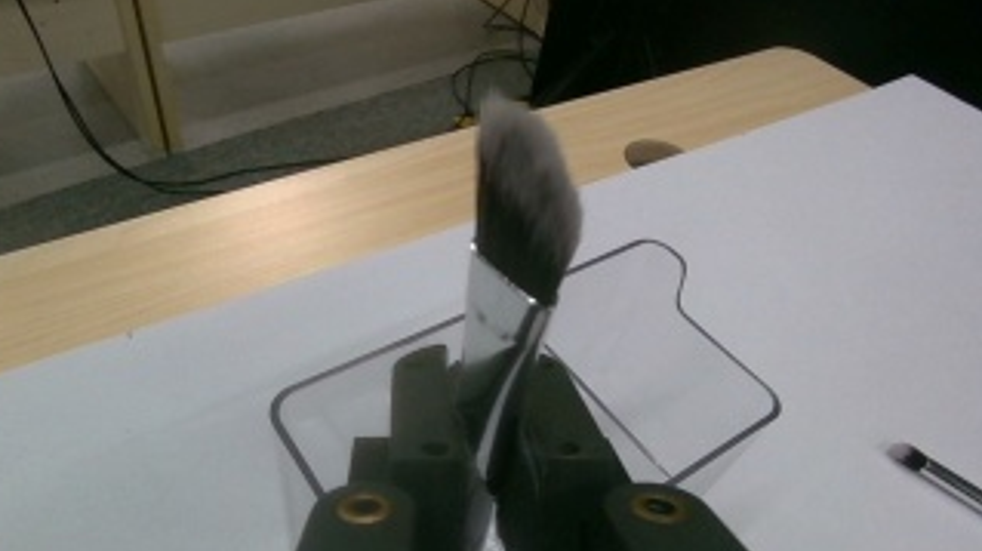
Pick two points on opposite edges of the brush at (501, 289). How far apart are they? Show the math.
Actual size ≈ 1.0 cm
Opposite edges: (468, 287), (554, 294)
Apparent size = √((554 - 468)² + (294 - 287)²) = 86 px
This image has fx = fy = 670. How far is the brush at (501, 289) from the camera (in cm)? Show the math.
Distance = focal length × actual size / apparent size = 670 × 1.0 / 86 = 7.8 cm
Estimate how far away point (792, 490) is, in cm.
26.7
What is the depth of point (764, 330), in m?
0.32
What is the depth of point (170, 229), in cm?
36.4
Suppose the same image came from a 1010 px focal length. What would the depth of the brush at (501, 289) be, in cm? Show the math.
Distance = focal length × actual size / apparent size = 1010 × 1.0 / 86 = 11.7 cm
